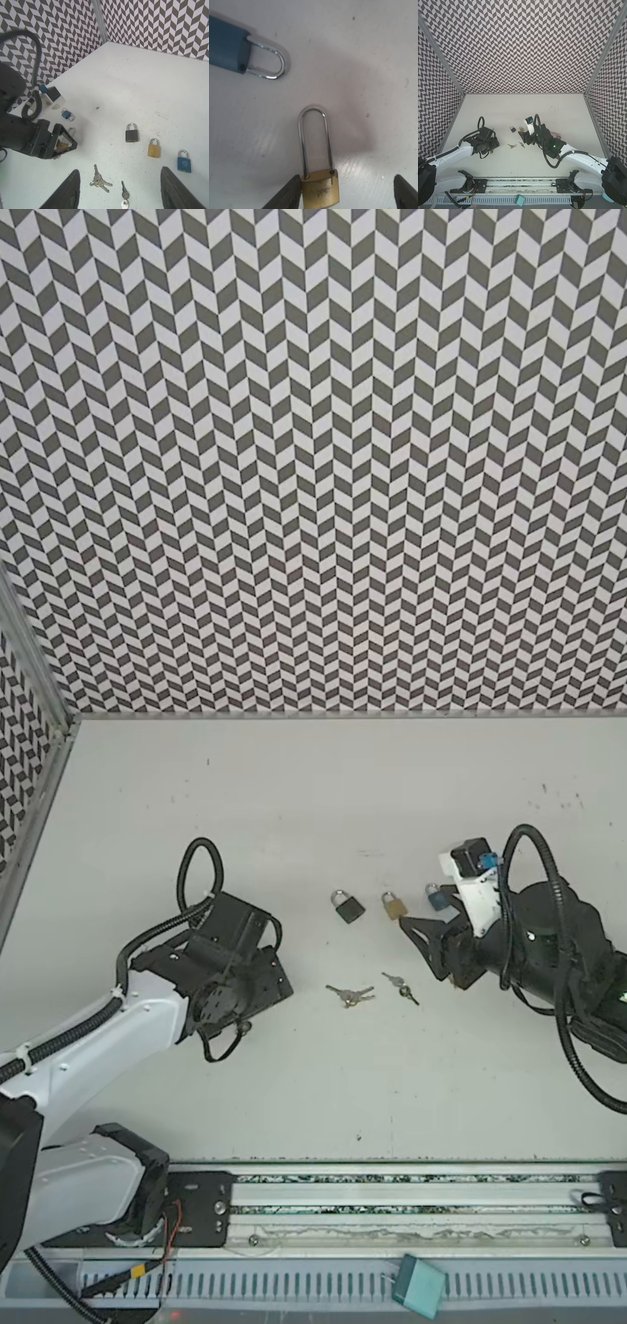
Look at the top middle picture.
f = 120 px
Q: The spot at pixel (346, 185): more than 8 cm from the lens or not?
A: Yes
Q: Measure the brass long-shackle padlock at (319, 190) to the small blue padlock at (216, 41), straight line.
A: 11.2 cm
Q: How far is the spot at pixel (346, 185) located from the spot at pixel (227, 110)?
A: 11.2 cm
